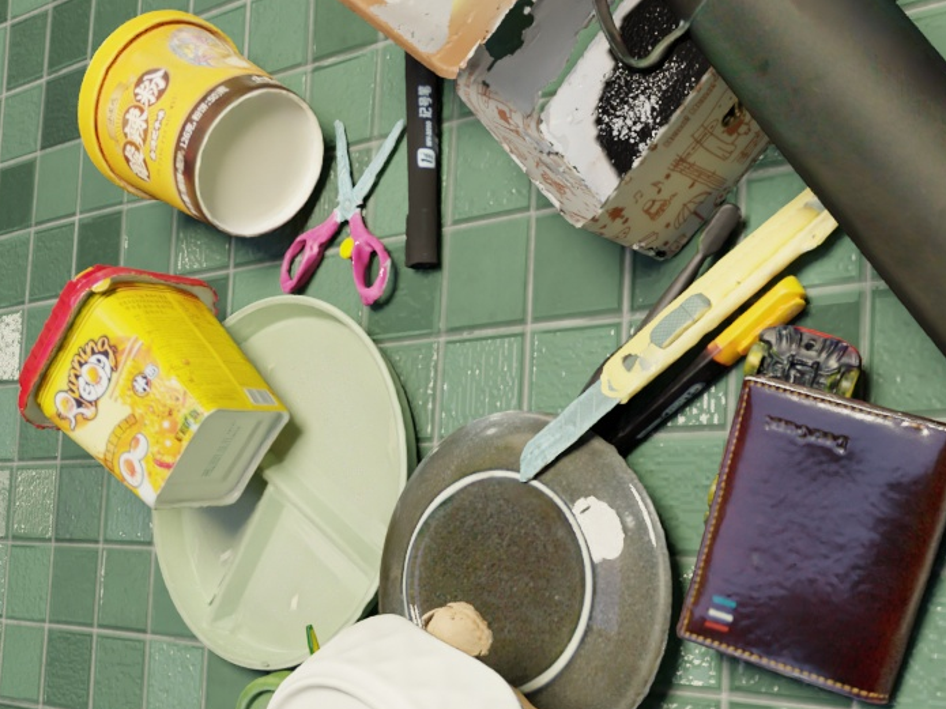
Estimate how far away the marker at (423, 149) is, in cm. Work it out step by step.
Opposite edges: (423, 65), (423, 270)
Real span across the line of sight ≈ 11.9 cm
Span in the image = 270 − 65 = 205 px
Focal length ≈ 1250 px
Depth = focal length × real span / span in the image = 1250 × 11.9 / 205 = 72.6 cm
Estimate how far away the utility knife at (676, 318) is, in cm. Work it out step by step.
Opposite edges: (518, 462), (826, 210)
Real span across the line of sight ≈ 18.6 cm
Span in the image = √((826 − 518)² + (462 − 210)²) = 398 px
Depth = focal length × real span / span in the image = 1250 × 18.6 / 398 = 58.4 cm
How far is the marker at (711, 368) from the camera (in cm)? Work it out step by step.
Opposite edges: (609, 442), (801, 286)
Real span across the line of sight ≈ 11.8 cm
Span in the image = √((801 − 609)² + (442 − 286)²) = 247 px
Depth = focal length × real span / span in the image = 1250 × 11.8 / 247 = 59.7 cm
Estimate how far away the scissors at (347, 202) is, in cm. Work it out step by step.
Opposite edges: (395, 123), (379, 302)
Real span across the line of sight ≈ 11.0 cm
Span in the image = √((395 − 379)² + (302 − 123)²) = 180 px
Depth = focal length × real span / span in the image = 1250 × 11.0 / 180 = 76.4 cm
